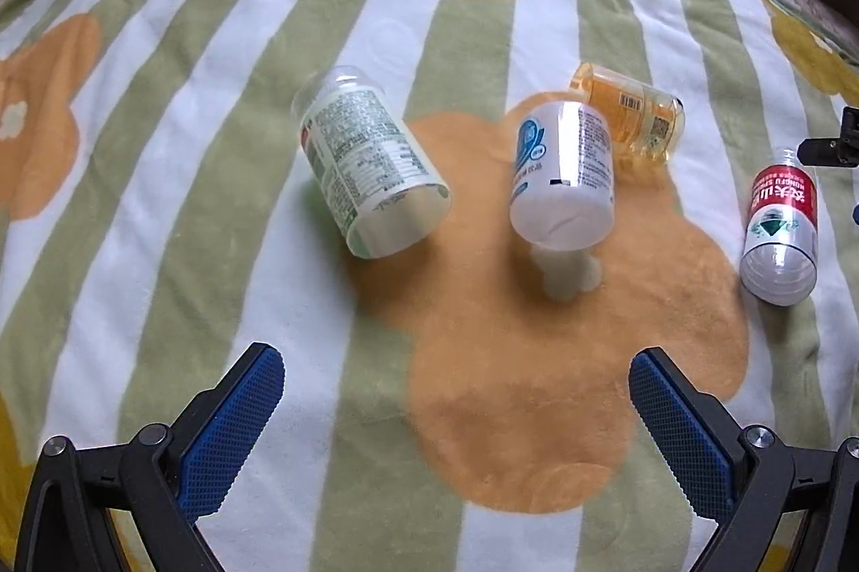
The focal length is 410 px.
<question>Which side of the blue label seen at (530, 137), left or right as the camera sees it, would you poke so that it slides farther from the red label seen at (779, 186)?</question>
<answer>right</answer>
<question>Suppose the picture is shown in a mirror. Does the white bottle seen at (563, 168) then appear on the right?</question>
<answer>no</answer>
<question>Which way would a fan aimed from the red label seen at (779, 186) at the white bottle seen at (563, 168) push the air, right or left as seen by the camera?</question>
<answer>left</answer>
